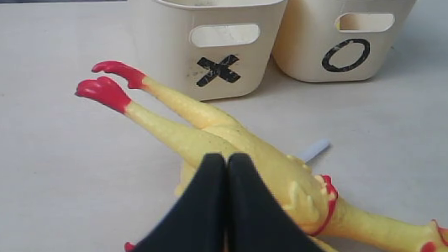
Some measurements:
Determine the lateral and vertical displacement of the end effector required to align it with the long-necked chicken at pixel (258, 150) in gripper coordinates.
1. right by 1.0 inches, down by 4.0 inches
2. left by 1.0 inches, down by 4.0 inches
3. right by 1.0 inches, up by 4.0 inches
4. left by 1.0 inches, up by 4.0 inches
1
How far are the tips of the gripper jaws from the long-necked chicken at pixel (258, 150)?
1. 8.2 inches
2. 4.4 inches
1
